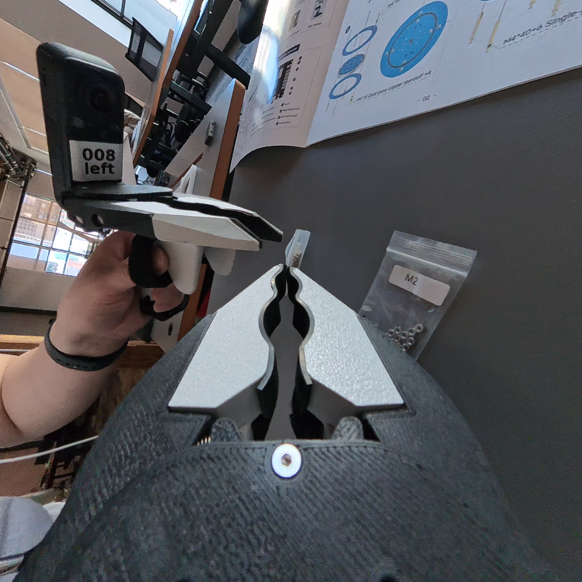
The estimated depth of the spot at (226, 215) from the camera is 177 mm.
From the viewpoint of this photo, the spot at (547, 295) is 87 mm away.
Of the spot at (188, 73) and the spot at (293, 135), the more remote from the camera is the spot at (188, 73).
The spot at (513, 226) lies at roughly 98 mm from the camera.
Weighing the spot at (526, 373) against the spot at (95, 51) for camera distance, the nearer is the spot at (526, 373).
